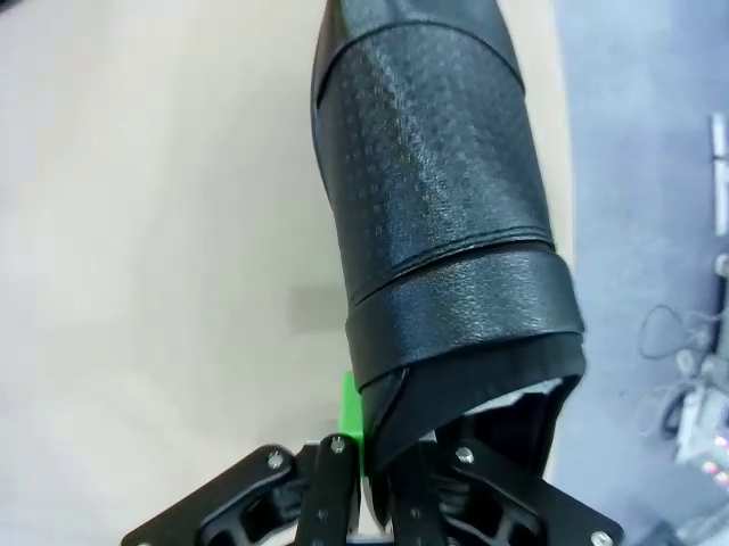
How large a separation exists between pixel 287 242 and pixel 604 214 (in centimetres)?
130.4

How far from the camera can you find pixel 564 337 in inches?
3.56

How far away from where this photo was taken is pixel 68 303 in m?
0.215

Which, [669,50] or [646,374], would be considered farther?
[646,374]

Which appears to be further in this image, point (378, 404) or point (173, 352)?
point (173, 352)

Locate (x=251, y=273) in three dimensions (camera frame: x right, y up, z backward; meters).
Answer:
(-0.064, 0.004, -0.225)

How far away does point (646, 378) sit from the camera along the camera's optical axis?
1408 millimetres

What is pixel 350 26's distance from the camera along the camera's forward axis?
10.4 centimetres

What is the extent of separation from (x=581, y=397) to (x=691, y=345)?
2.145ft

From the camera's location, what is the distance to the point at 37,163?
18.8cm

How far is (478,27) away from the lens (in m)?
0.105

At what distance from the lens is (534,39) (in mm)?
204

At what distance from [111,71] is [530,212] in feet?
0.747

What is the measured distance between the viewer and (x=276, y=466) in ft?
0.315

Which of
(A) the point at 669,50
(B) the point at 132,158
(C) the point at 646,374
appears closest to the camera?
(B) the point at 132,158

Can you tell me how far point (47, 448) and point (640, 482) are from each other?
7.680 ft

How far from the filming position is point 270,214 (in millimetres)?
218

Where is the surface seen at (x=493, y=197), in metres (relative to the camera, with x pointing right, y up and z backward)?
(0.031, 0.020, -0.096)

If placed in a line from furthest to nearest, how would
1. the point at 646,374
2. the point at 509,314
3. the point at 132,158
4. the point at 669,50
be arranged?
the point at 646,374 → the point at 669,50 → the point at 132,158 → the point at 509,314

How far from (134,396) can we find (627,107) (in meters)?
1.516

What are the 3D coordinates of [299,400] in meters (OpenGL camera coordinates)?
(-0.041, -0.075, -0.251)

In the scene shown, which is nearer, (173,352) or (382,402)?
(382,402)

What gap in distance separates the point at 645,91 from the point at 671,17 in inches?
16.49
